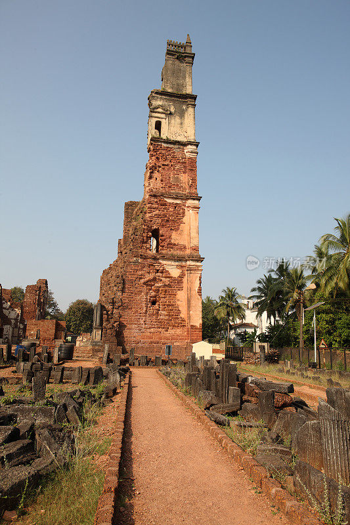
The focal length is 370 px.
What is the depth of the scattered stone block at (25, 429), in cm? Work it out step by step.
Opposite edges: (25, 419), (25, 439)
Physical span: about 28.8 cm
Apparent span = 439 - 419 = 20 px
Distance from the camera = focal length * physical span / apparent span = 370 * 28.8 / 20 = 532.8 cm
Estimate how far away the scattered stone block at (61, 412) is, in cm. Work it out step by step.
Opposite edges: (60, 403), (62, 424)
Physical span: about 36.2 cm
Apparent span = sqrt((62 - 60)^2 + (424 - 403)^2) = 21 px
Distance from the camera = focal length * physical span / apparent span = 370 * 36.2 / 21 = 637.8 cm
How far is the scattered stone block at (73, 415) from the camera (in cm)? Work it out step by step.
Opposite edges: (69, 408), (77, 426)
Physical span: about 34.2 cm
Apparent span = sqrt((77 - 69)^2 + (426 - 408)^2) = 20 px
Distance from the camera = focal length * physical span / apparent span = 370 * 34.2 / 20 = 632.7 cm
